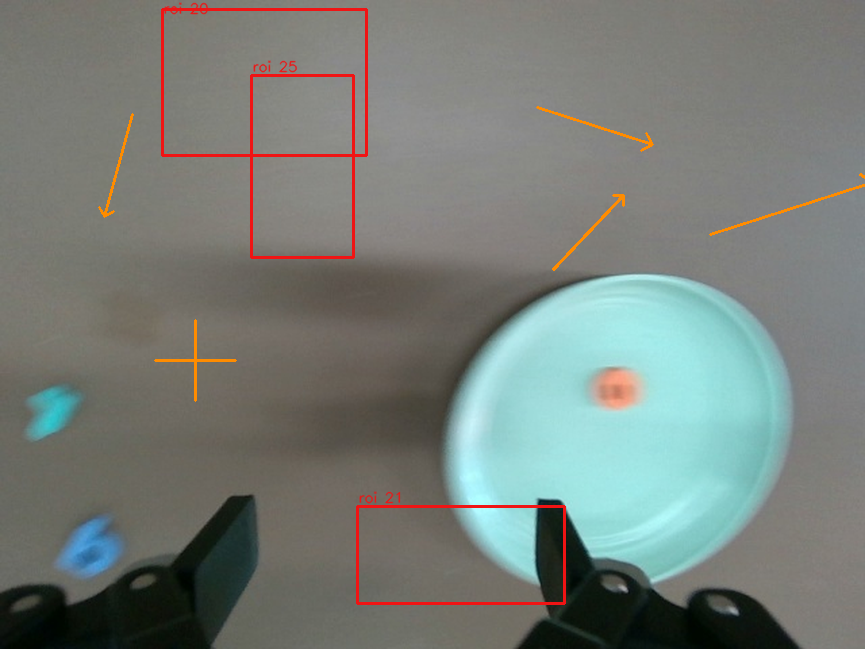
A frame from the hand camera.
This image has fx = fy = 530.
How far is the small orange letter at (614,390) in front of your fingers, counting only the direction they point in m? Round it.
Roughly 0.14 metres ahead of the tips.
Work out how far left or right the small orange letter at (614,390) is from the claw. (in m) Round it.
Estimate: 0.12 metres to the right.
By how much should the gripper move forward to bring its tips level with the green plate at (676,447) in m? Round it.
About 0.15 metres.
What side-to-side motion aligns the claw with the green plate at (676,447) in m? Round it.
Just about 0.16 metres to the right.
